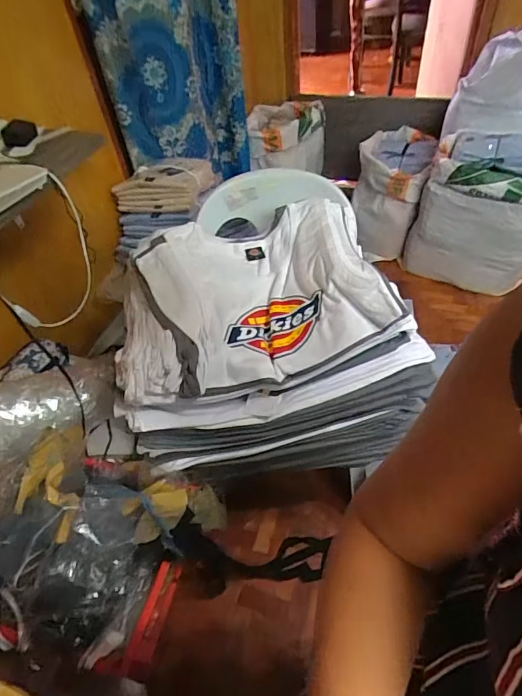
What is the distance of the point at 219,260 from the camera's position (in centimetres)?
87.8

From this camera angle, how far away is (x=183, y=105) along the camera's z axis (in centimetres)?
135.6

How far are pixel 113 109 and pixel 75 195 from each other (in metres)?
0.287

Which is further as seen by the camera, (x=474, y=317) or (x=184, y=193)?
(x=474, y=317)

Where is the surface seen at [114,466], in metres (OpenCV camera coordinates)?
(-0.298, 0.240, 0.876)

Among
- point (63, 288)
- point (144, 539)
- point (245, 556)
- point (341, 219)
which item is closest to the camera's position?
point (144, 539)

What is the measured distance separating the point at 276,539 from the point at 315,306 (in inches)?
28.88

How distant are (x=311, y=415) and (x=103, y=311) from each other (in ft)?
2.297

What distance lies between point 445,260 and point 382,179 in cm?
41.5

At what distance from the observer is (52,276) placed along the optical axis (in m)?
1.015

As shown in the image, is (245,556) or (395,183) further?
(395,183)

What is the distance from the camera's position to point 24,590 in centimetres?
70.4

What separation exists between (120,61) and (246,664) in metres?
1.547

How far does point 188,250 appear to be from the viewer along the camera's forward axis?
86.1 cm

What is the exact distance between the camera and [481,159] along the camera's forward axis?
4.656 ft

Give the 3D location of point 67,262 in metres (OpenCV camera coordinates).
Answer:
(-0.454, -0.200, 1.013)

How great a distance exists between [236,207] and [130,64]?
52.2 centimetres

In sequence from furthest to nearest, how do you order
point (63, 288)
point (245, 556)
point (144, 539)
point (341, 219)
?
point (245, 556) → point (63, 288) → point (341, 219) → point (144, 539)

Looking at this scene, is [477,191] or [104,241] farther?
[477,191]

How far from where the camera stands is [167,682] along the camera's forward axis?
3.306 ft

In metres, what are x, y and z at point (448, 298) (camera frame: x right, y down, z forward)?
(0.742, -0.195, 1.705)

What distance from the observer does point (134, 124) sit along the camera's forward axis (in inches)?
49.57

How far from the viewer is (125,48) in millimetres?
1105
